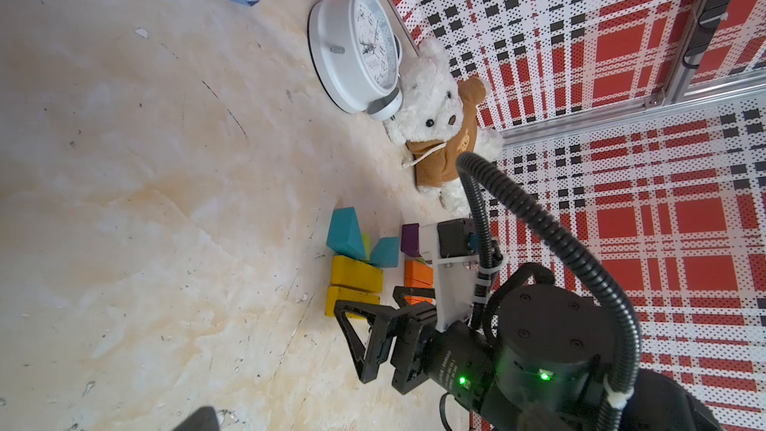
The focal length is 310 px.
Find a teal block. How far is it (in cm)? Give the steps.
Pixel: (344, 234)
Endpoints: (335, 209), (349, 257)
Size in pixels = sqrt((349 - 335)^2 + (257 - 209)^2) = 50 px
Physical size: about 5.2 cm
Distance = focal length * physical size / size in pixels = 310 * 5.2 / 50 = 32.2 cm
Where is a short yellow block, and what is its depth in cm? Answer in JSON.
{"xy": [353, 274], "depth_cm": 35.7}
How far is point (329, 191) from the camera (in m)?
0.353
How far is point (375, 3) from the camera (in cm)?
35.6
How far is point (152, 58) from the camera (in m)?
0.203
